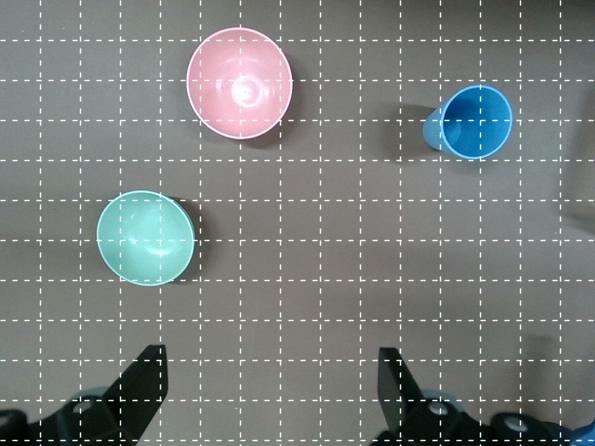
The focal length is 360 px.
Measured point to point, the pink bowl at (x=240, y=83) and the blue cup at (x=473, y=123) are 13 in apart.
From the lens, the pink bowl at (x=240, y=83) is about 20 in away.
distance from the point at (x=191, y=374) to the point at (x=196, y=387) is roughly 1 in
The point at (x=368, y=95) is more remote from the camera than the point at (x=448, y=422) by 16 in.
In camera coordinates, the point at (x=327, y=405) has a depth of 23 in.
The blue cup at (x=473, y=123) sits 19 in from the camera.
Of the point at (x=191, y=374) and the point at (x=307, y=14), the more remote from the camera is the point at (x=191, y=374).
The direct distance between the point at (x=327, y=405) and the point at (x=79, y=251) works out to 18 in.
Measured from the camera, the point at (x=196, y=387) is 23 in away.
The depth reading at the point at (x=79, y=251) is 22 in.
